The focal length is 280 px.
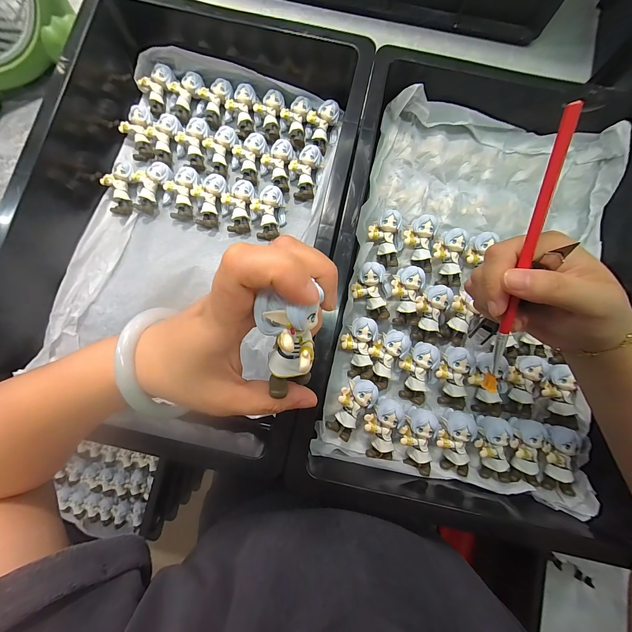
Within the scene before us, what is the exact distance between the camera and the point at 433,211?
332mm

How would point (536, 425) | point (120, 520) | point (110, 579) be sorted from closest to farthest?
point (110, 579), point (536, 425), point (120, 520)

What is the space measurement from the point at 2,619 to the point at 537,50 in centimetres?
72.1

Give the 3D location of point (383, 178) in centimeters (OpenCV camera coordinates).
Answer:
(8.2, -16.5, 33.4)

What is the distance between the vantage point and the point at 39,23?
317mm

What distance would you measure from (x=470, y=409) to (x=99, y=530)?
0.853 m

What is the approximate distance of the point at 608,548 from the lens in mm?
223

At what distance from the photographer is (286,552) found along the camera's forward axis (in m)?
0.188

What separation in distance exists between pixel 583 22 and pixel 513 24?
116mm

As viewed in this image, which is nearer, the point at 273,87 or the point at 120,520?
the point at 273,87

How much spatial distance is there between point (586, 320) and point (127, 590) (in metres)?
0.307

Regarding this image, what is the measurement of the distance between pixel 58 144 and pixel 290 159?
276 millimetres

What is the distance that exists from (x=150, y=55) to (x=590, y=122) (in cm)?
51.4

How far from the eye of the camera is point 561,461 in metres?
0.271

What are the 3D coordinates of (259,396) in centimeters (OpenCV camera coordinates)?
(-2.9, 4.2, 14.5)

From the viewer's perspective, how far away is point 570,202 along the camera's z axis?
327 mm

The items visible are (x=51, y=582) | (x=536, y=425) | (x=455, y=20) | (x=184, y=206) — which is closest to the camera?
(x=51, y=582)

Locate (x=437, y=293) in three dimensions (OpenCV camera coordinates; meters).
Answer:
(0.126, -0.023, 0.289)

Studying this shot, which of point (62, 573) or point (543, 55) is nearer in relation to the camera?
point (62, 573)

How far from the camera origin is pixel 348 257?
257mm

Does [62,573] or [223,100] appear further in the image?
[223,100]

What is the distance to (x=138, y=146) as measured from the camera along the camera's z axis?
34.2cm

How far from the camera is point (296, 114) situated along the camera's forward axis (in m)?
0.345
